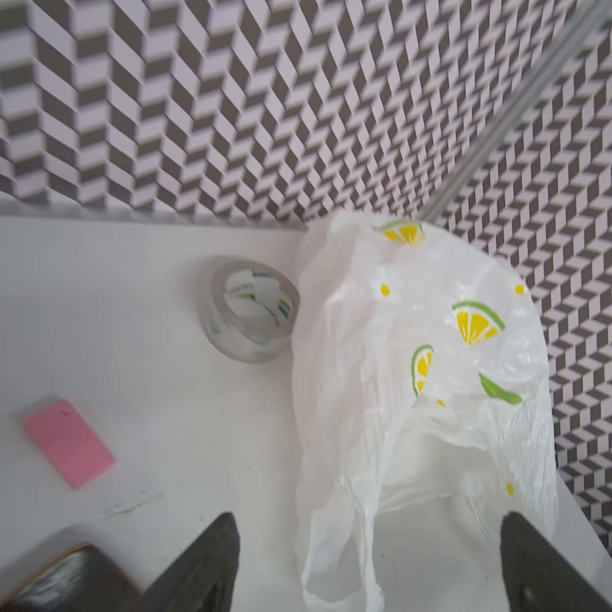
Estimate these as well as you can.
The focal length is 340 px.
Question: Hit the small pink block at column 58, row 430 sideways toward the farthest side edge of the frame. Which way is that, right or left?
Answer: right

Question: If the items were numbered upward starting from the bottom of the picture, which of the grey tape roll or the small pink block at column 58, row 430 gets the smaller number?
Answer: the small pink block

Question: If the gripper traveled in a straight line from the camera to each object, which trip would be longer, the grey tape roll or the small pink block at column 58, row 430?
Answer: the grey tape roll

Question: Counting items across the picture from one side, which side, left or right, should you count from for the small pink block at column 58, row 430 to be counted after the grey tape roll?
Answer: right

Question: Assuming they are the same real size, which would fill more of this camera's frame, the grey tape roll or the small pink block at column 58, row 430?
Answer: the small pink block

